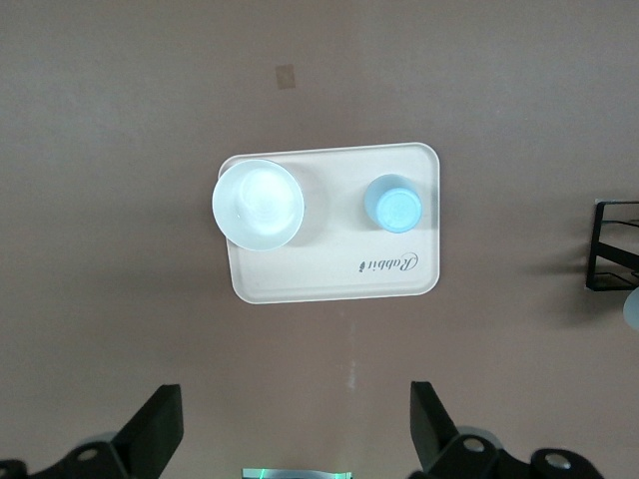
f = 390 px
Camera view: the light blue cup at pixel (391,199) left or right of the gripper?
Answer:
right
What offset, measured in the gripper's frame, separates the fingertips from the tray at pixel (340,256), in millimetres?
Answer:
The fingertips need to go 37 millimeters to the right, 7 millimeters up and 410 millimeters forward.
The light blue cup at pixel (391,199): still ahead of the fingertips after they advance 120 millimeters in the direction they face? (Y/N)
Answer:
Y
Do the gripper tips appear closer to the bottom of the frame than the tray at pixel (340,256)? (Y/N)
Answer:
Y.
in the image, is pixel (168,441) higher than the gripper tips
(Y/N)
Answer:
N.
